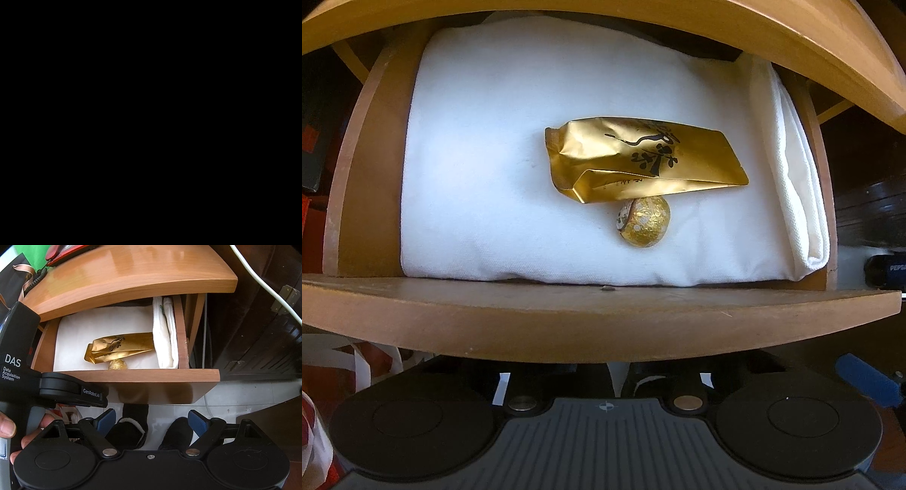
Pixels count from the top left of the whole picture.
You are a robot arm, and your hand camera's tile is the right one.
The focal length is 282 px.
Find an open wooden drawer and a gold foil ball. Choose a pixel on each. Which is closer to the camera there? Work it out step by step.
Open wooden drawer: at (604, 321), depth ~ 7.5 cm
Gold foil ball: at (644, 222), depth ~ 17.2 cm
Depths: 7.5 < 17.2
Closer to the camera: open wooden drawer
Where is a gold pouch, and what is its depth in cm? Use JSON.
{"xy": [642, 162], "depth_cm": 16.0}
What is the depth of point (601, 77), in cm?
17.4
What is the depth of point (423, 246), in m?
0.156
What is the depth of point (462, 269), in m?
0.164
